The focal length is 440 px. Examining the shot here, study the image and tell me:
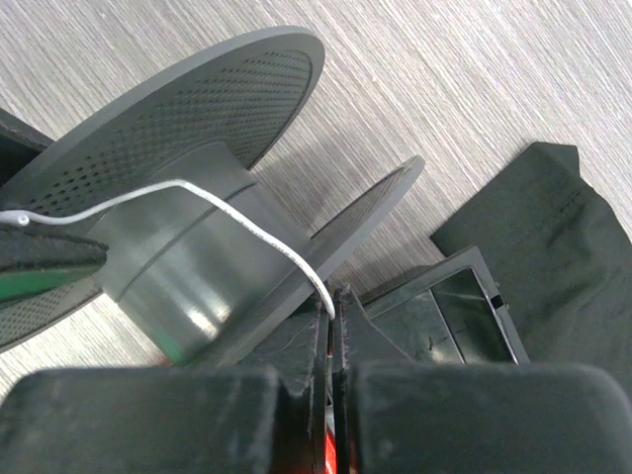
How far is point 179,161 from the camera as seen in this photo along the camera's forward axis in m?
0.147

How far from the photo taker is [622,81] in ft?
1.147

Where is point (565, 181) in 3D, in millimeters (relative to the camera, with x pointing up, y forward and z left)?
(40, 306, -181)

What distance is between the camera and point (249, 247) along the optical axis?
147 millimetres

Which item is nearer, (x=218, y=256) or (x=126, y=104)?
(x=126, y=104)

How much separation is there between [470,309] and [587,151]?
18.5 centimetres

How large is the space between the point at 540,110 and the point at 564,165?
0.055 m

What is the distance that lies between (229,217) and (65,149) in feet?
0.176

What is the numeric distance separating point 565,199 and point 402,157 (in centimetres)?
12.2

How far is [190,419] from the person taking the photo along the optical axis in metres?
0.032

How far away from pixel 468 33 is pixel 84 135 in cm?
31.6

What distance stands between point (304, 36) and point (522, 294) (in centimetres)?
25.3

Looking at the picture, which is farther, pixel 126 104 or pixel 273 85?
pixel 273 85

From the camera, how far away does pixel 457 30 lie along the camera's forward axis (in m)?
0.331

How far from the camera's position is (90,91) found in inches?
11.55

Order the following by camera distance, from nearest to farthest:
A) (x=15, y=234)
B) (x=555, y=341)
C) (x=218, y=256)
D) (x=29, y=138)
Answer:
1. (x=15, y=234)
2. (x=29, y=138)
3. (x=218, y=256)
4. (x=555, y=341)

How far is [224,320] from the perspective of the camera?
143mm

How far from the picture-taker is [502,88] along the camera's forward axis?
33.4cm

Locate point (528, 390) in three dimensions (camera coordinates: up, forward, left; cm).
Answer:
(-1.2, 3.2, -1.6)

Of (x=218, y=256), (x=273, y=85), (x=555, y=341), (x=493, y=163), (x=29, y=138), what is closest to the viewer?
(x=29, y=138)

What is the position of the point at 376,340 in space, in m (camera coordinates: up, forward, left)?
(-0.022, 0.093, -0.013)

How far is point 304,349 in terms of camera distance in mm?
88

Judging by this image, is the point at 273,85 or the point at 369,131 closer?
the point at 273,85
